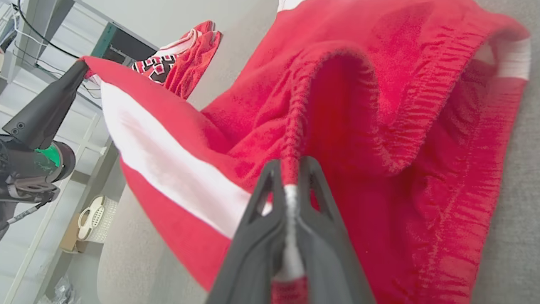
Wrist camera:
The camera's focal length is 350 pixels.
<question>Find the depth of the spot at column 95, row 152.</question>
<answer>around 84.2 in</answer>
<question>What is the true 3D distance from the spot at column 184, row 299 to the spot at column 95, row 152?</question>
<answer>around 81.4 in</answer>
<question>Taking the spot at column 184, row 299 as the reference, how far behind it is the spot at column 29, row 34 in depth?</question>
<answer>around 36.9 in</answer>
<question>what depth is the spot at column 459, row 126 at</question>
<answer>around 6.0 in</answer>
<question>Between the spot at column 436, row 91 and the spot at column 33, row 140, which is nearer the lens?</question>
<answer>the spot at column 436, row 91</answer>
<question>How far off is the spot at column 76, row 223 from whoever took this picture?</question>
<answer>around 71.4 in</answer>
